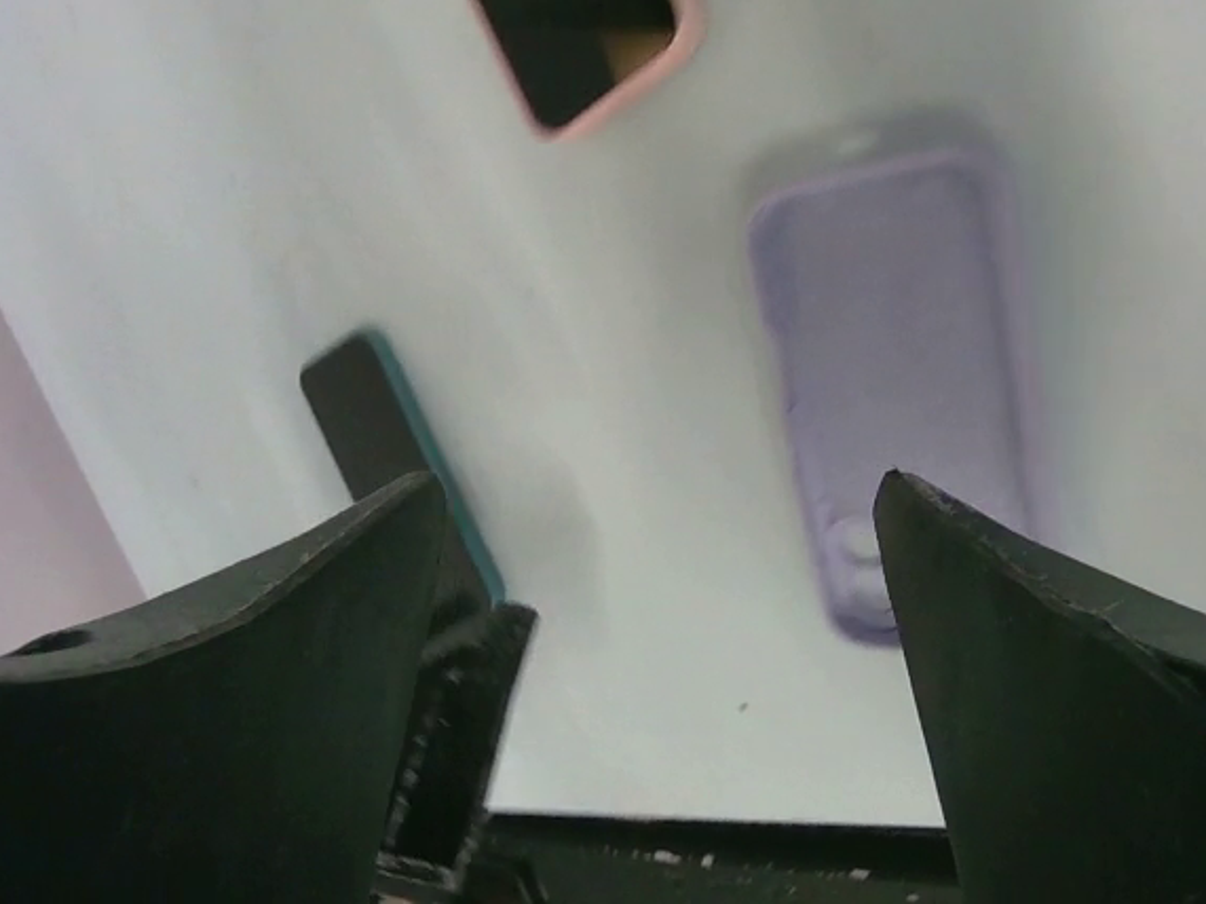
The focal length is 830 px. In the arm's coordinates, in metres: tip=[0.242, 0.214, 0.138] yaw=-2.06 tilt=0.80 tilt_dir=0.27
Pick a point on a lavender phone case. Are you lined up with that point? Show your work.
Lavender phone case: pixel (875, 258)
Going straight down, the gripper lands at: (904, 347)
Offset right in the picture ≈ -0.010 m
Offset up in the picture ≈ 0.025 m
Picture right, in the arm's axes = (cos(yaw), sin(yaw)) = (cos(-2.06), sin(-2.06)) = (-0.470, -0.883)
Picture up, in the arm's axes = (-sin(yaw), cos(yaw)) = (0.883, -0.470)
Move = offset right × picture right + offset up × picture up = -0.010 × (-0.470, -0.883) + 0.025 × (0.883, -0.470) = (0.027, -0.003) m
Target = tip + move = (0.242, 0.214) + (0.027, -0.003) = (0.269, 0.211) m
Distance to move = √(0.027² + (-0.003)²) = 0.027 m
Lined up (within 0.02 m)? 0.027 ≥ 0.02, so no
